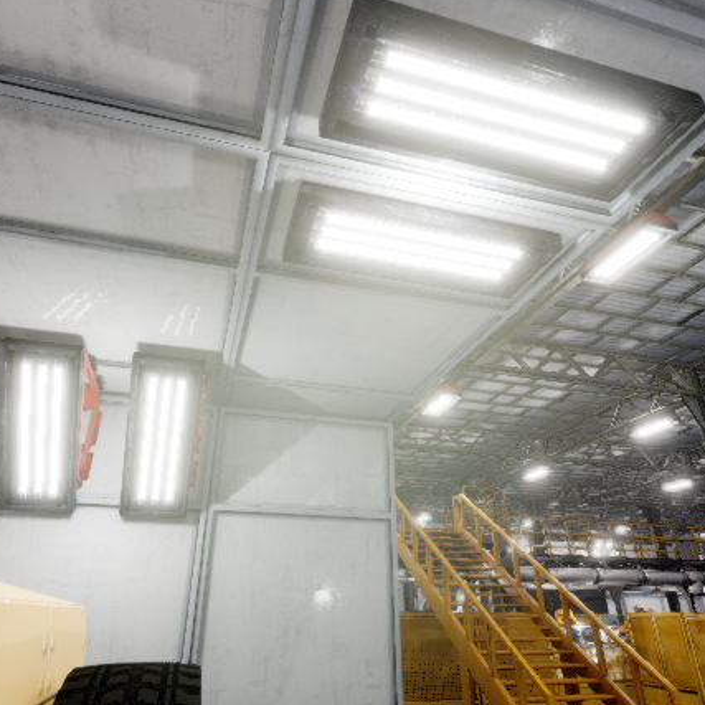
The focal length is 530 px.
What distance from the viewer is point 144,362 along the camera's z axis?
4.48 metres

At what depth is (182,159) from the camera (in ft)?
8.80

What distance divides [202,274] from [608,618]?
32541mm

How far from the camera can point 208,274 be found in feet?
11.8

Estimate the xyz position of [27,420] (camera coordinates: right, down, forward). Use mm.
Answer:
(-2781, 576, 4476)

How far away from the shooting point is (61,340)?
4471 millimetres

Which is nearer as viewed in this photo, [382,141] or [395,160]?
[382,141]

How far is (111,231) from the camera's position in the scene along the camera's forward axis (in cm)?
319

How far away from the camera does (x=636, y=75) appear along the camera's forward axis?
2270 mm

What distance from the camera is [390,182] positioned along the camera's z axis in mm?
2762

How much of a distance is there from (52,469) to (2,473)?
387 millimetres

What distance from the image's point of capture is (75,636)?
1.92 meters

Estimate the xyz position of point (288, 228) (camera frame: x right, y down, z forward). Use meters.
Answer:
(-0.39, -0.74, 3.15)

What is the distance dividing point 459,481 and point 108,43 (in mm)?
30832

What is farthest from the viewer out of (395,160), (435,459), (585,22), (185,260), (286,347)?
(435,459)

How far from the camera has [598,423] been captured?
786 inches

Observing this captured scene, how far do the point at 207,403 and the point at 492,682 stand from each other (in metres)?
6.74

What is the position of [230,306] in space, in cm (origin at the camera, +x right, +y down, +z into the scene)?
(-93, -35, 397)

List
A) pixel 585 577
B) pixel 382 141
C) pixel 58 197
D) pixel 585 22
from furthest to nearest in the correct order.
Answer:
pixel 585 577, pixel 58 197, pixel 382 141, pixel 585 22

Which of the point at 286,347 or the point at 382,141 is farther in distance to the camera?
the point at 286,347

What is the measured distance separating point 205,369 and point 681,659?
1532cm

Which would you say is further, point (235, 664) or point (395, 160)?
point (235, 664)

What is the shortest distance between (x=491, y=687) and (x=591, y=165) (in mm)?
8807
